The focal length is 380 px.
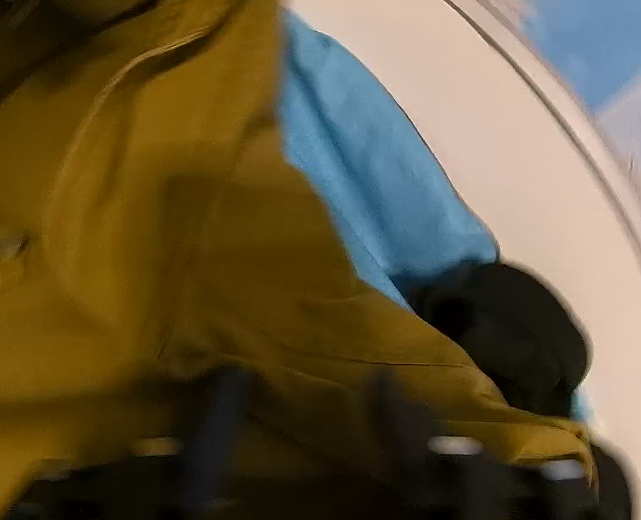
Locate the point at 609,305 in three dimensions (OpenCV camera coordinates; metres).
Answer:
(0.212, 0.030, 0.214)

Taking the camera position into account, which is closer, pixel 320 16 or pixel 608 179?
pixel 608 179

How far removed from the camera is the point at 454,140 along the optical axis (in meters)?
0.254

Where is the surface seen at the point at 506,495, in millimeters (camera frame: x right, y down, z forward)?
(39, 48, 60)

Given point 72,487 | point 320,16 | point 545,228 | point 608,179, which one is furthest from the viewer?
point 320,16

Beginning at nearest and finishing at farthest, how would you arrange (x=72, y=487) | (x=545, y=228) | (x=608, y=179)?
1. (x=72, y=487)
2. (x=608, y=179)
3. (x=545, y=228)

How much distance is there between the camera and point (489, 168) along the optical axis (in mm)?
245

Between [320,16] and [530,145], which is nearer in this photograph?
[530,145]

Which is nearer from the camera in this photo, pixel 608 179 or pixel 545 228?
pixel 608 179

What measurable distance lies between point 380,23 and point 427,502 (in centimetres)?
30.1

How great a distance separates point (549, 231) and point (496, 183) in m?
0.051

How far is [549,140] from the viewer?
209mm

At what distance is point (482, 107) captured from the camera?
23.1cm

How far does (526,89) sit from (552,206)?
81mm

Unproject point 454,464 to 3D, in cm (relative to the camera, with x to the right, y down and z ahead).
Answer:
(2.9, 4.3, 6.8)

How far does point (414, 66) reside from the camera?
0.820ft

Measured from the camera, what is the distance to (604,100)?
173mm

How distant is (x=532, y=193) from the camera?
231mm

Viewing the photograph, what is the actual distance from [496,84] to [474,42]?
0.033 m

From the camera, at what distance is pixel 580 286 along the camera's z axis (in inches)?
8.90

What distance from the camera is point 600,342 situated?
0.737 feet

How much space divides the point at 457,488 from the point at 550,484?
23 millimetres

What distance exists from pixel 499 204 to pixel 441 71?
0.344 feet
